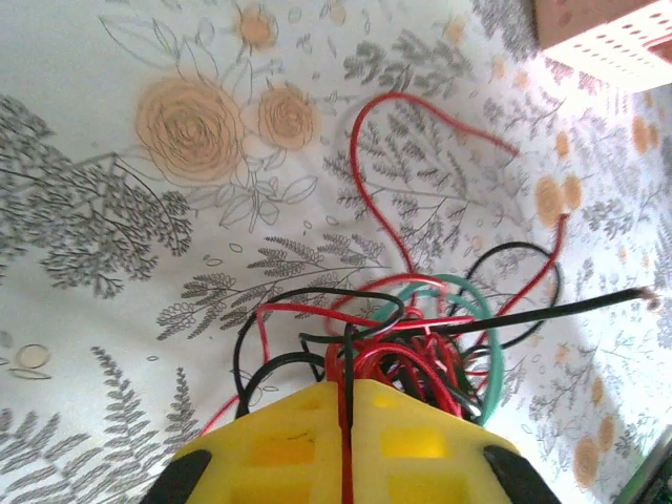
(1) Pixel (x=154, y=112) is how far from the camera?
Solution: About 14.5 cm.
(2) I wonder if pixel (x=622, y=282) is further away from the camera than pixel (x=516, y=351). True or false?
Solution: True.
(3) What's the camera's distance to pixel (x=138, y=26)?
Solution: About 14.3 cm.
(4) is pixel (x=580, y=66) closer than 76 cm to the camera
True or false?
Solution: True.
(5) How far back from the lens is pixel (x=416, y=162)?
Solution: About 22.2 cm.
